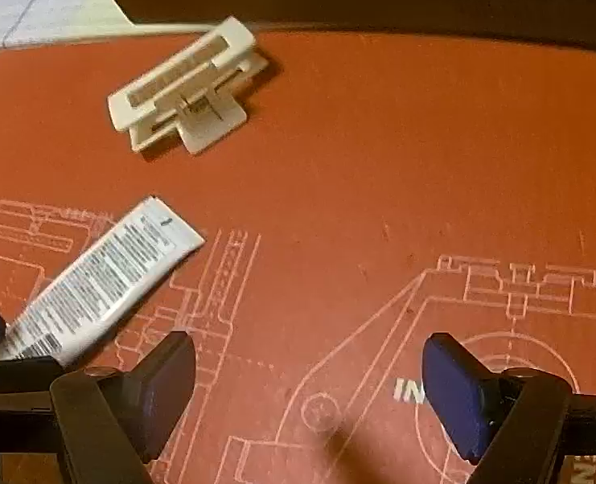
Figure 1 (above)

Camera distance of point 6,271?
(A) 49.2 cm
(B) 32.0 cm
B
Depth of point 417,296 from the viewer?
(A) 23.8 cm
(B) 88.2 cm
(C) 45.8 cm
A
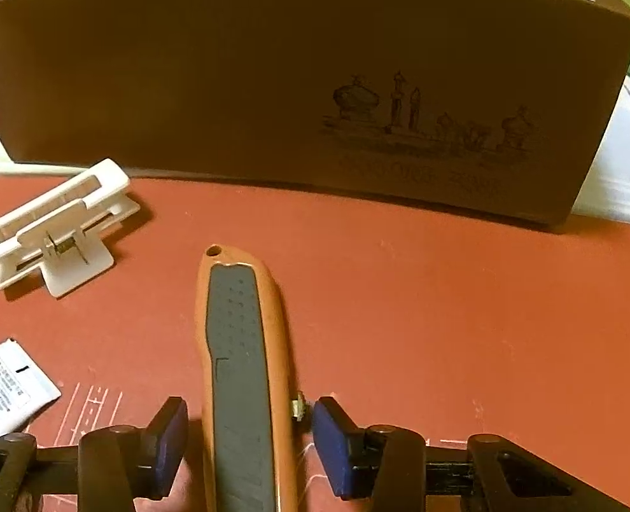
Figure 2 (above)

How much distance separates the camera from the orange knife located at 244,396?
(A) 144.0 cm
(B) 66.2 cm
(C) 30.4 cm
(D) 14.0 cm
D
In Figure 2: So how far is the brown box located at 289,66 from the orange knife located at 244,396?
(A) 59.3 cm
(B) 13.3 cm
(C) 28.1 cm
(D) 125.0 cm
B
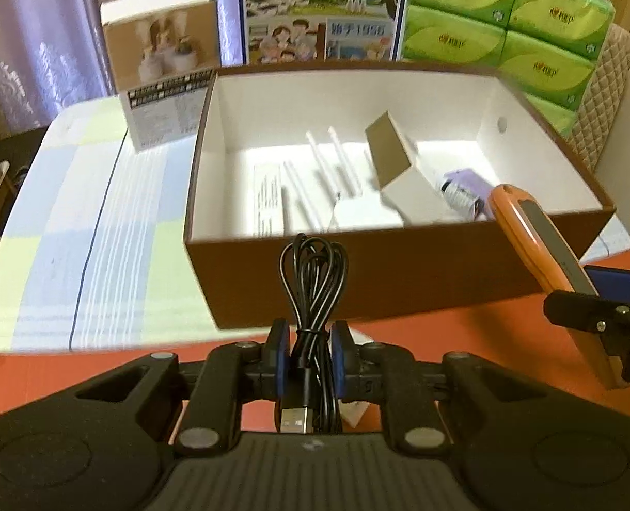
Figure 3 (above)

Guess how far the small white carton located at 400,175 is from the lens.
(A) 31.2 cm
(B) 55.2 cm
A
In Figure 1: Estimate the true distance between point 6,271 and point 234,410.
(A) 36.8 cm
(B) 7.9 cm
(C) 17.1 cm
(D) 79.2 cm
C
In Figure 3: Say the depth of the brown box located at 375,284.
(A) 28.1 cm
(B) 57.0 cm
A
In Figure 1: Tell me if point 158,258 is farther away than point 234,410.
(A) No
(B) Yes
B
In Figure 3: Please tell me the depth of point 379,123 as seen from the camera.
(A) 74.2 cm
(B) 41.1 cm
B
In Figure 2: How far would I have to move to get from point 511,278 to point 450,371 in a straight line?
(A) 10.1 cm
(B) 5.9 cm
B
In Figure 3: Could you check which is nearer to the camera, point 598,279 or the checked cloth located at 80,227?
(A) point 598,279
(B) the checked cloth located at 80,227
A
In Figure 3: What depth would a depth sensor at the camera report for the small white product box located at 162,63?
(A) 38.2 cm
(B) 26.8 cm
A
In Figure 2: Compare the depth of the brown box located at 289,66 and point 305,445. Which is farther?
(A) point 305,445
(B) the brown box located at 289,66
B
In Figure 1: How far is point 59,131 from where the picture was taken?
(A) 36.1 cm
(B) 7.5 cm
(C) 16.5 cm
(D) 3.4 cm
A
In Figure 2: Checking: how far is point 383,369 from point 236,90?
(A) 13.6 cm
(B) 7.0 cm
A
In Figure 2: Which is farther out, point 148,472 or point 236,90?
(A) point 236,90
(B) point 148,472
A
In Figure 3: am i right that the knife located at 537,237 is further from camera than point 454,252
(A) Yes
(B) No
B
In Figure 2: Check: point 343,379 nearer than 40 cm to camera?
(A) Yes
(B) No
A
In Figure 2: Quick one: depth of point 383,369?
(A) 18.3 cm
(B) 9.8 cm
A
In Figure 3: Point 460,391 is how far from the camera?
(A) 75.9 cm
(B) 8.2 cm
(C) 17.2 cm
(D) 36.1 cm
B
